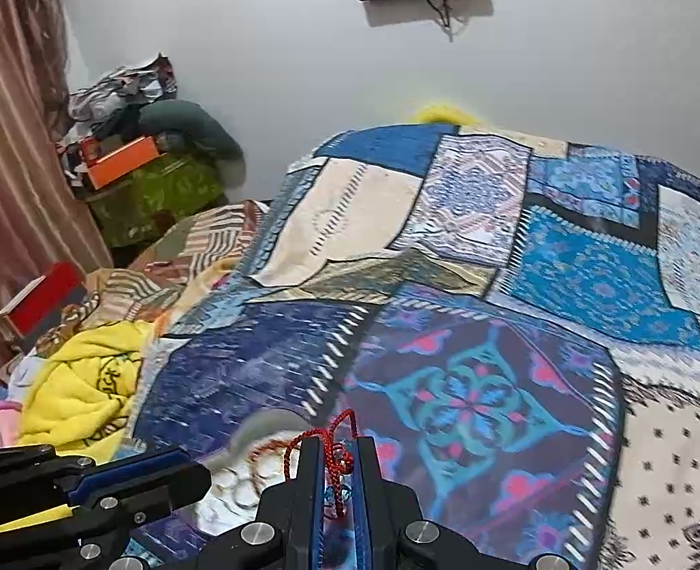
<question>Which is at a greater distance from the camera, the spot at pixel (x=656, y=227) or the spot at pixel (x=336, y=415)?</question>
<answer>the spot at pixel (x=656, y=227)</answer>
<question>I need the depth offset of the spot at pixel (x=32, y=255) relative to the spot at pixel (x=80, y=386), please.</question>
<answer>1005 mm</answer>
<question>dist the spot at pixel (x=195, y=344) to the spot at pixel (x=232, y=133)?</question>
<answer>1523 mm</answer>
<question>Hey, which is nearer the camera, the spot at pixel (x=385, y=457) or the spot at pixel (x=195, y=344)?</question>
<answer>the spot at pixel (x=385, y=457)</answer>
